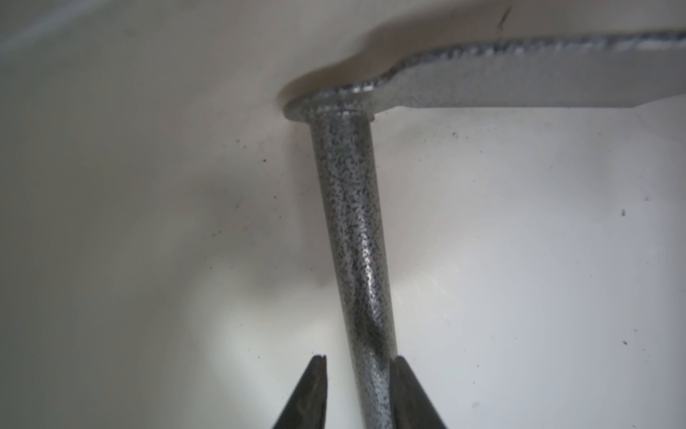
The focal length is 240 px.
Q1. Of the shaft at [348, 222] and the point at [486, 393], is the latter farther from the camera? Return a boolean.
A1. True

